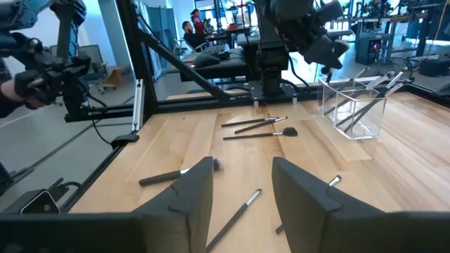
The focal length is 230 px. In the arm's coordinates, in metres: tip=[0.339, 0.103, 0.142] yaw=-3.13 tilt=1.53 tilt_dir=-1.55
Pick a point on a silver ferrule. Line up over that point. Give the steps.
Silver ferrule: at (254, 196)
Going straight down, the gripper lands: below the image
Error right in the image ≈ 0.016 m
Error up in the image ≈ 0.162 m
Image right, in the arm's axes = (cos(yaw), sin(yaw)) = (cos(-3.13), sin(-3.13)) = (-1.000, -0.012)
Image up, in the arm's axes = (-sin(yaw), cos(yaw)) = (0.012, -1.000)
Move = error right × image right + error up × image up = 0.016 × (-1.000, -0.012) + 0.162 × (0.012, -1.000) = (-0.014, -0.162) m
Goal = tip + move = (0.339, 0.103) + (-0.014, -0.162) = (0.325, -0.059) m
Length of the move = √((-0.014)² + (-0.162)²) = 0.163 m
Lined up to begin with (within 0.02 m)? 0.163 ≥ 0.02, so no
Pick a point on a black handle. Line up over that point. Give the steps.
Black handle: at (240, 213)
Going straight down, the gripper lands: below the image
Error right in the image ≈ -0.005 m
Error up in the image ≈ 0.133 m
Image right, in the arm's axes = (cos(yaw), sin(yaw)) = (cos(-3.13), sin(-3.13)) = (-1.000, -0.012)
Image up, in the arm's axes = (-sin(yaw), cos(yaw)) = (0.012, -1.000)
Move = error right × image right + error up × image up = -0.005 × (-1.000, -0.012) + 0.133 × (0.012, -1.000) = (0.007, -0.133) m
Goal = tip + move = (0.339, 0.103) + (0.007, -0.133) = (0.346, -0.030) m
Length of the move = √(0.007² + (-0.133)²) = 0.133 m
Lined up to begin with (within 0.02 m)? 0.133 ≥ 0.02, so no
